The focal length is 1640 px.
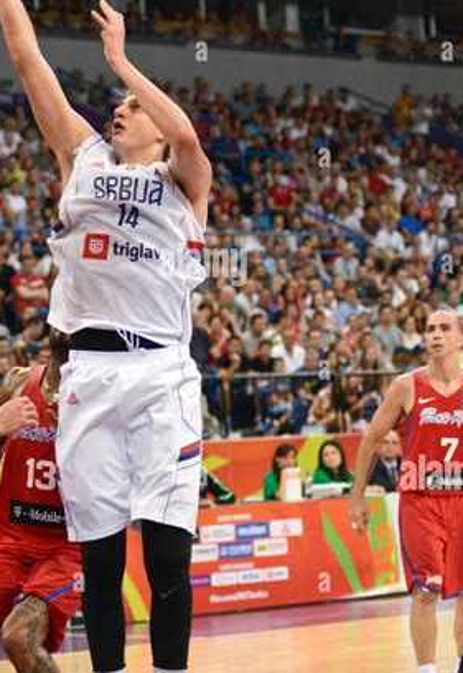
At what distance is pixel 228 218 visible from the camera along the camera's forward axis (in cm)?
2336

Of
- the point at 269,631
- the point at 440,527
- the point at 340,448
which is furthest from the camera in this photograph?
the point at 340,448

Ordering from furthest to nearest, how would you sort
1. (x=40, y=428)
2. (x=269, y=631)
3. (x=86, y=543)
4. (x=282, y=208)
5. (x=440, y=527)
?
(x=282, y=208) > (x=269, y=631) > (x=440, y=527) > (x=40, y=428) > (x=86, y=543)

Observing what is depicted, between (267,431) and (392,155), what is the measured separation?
1138 cm

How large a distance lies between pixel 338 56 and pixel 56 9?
5.97m

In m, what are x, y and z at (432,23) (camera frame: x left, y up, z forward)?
(-4.18, 6.51, 34.11)

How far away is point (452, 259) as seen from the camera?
24.4 metres

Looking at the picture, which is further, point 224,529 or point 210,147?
point 210,147

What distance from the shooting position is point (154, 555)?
5.83 m

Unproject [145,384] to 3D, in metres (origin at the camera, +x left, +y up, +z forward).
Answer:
(0.31, -0.17, 5.87)

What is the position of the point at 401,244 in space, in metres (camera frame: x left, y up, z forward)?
(-2.51, 1.37, 24.35)

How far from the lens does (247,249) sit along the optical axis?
73.1ft

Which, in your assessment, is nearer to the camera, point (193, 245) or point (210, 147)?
point (193, 245)

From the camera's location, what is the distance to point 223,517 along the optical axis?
15328 mm

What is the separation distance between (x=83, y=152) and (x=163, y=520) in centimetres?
144

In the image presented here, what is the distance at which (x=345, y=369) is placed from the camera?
62.8 feet

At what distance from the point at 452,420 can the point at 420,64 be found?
2348cm

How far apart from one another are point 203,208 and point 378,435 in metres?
4.21

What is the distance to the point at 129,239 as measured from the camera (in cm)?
598

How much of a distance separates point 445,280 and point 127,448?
18.3 meters

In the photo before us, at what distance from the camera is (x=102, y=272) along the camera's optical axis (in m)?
5.99

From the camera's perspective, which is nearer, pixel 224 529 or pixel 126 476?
pixel 126 476

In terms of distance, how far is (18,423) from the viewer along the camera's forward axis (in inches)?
233
